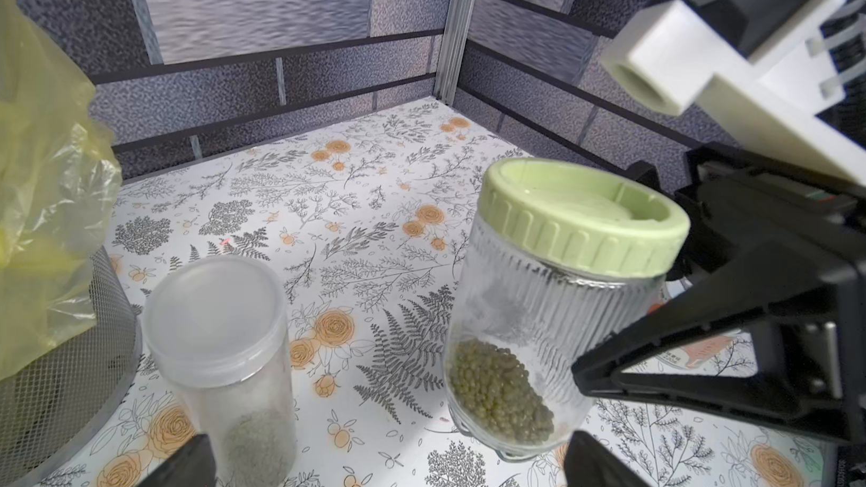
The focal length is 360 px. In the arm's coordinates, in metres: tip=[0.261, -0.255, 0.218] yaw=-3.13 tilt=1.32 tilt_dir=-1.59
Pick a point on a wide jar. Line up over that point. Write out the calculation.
Wide jar: pixel (215, 318)
Spot straight below the gripper: below the picture
Gap right in the picture ≈ -0.066 m
Gap up in the picture ≈ 0.052 m
Picture right, in the arm's axes = (cos(yaw), sin(yaw)) = (cos(-3.13), sin(-3.13)) = (-1.000, -0.012)
Picture up, in the arm's axes = (-sin(yaw), cos(yaw)) = (0.012, -1.000)
Move = gap right × picture right + gap up × picture up = -0.066 × (-1.000, -0.012) + 0.052 × (0.012, -1.000) = (0.067, -0.051) m
New position = tip + move = (0.261, -0.255) + (0.067, -0.051) = (0.328, -0.306) m
Distance to move = √(0.067² + (-0.051)²) = 0.084 m
Lined up before the move (within 0.02 m)? 0.084 ≥ 0.02, so no
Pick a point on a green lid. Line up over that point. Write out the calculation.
Green lid: pixel (590, 221)
Spot straight below the gripper: below the picture
Gap right in the picture ≈ 0.067 m
Gap up in the picture ≈ 0.059 m
Picture right, in the arm's axes = (cos(yaw), sin(yaw)) = (cos(-3.13), sin(-3.13)) = (-1.000, -0.012)
Picture up, in the arm's axes = (-sin(yaw), cos(yaw)) = (0.012, -1.000)
Move = gap right × picture right + gap up × picture up = 0.067 × (-1.000, -0.012) + 0.059 × (0.012, -1.000) = (-0.066, -0.060) m
New position = tip + move = (0.261, -0.255) + (-0.066, -0.060) = (0.195, -0.315) m
Distance to move = √((-0.066)² + (-0.060)²) = 0.089 m
Lined up before the move (within 0.02 m)? 0.089 ≥ 0.02, so no
